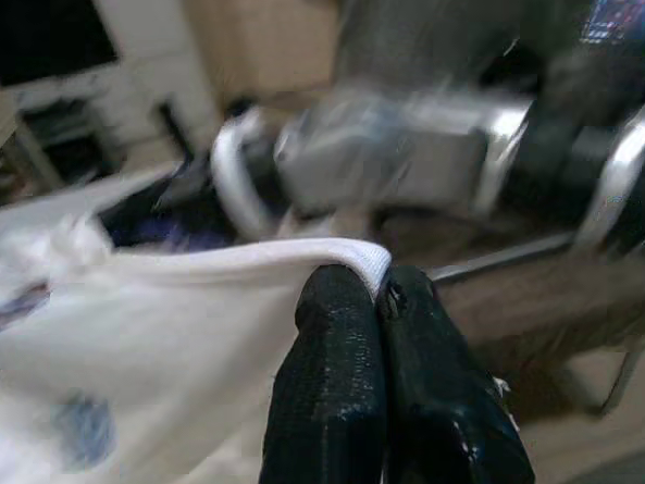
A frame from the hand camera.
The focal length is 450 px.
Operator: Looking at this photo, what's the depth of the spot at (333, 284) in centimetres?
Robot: 8.0 centimeters
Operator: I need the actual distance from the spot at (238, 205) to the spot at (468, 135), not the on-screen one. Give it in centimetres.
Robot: 12.4 centimeters
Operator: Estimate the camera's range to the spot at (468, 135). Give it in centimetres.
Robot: 21.5 centimeters
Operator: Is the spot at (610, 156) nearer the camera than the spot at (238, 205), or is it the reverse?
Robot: the spot at (610, 156)
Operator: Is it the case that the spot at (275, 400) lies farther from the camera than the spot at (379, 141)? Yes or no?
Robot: no
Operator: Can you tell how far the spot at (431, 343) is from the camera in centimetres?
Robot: 6.4 centimeters
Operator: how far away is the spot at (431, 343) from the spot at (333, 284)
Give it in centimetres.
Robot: 2.2 centimeters
